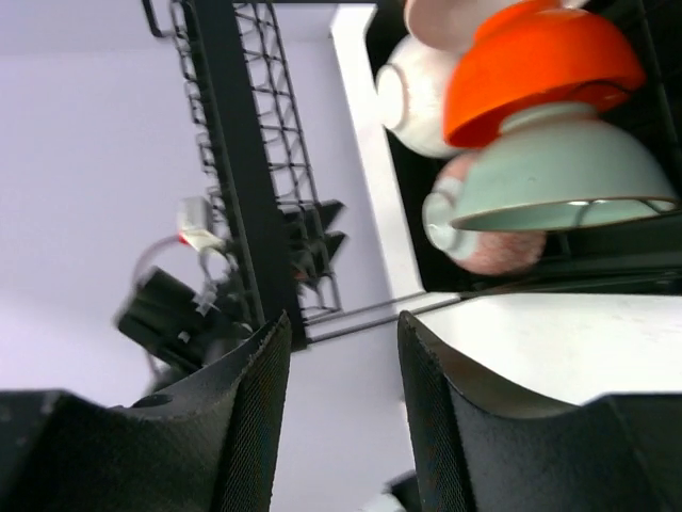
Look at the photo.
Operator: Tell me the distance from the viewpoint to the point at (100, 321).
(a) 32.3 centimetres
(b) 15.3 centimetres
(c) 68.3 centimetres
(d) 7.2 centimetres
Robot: c
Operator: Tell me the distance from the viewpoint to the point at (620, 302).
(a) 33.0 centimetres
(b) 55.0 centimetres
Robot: a
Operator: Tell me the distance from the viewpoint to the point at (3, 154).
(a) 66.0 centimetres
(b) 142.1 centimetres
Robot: a
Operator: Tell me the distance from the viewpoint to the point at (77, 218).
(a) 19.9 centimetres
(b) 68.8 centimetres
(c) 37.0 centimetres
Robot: b
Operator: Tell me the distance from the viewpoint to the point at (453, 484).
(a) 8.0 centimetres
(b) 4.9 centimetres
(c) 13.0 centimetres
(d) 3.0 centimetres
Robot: a
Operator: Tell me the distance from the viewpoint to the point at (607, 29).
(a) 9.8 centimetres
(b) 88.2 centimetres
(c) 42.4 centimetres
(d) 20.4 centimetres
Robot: d
